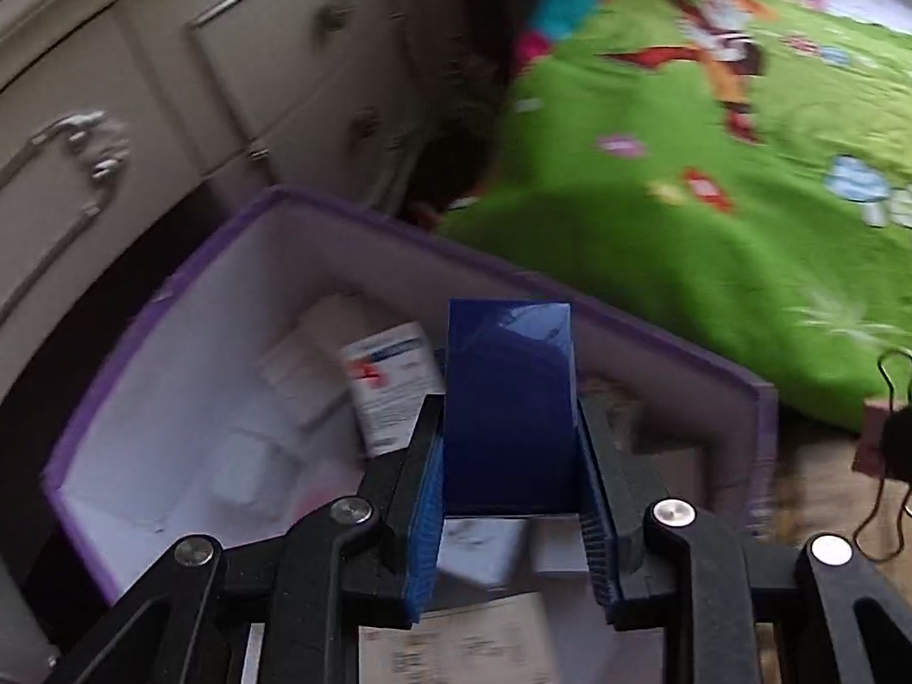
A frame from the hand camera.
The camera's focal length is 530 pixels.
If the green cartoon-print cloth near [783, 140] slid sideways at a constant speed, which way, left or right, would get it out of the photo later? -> left
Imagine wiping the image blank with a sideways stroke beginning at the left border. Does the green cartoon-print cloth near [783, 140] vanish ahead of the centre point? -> no
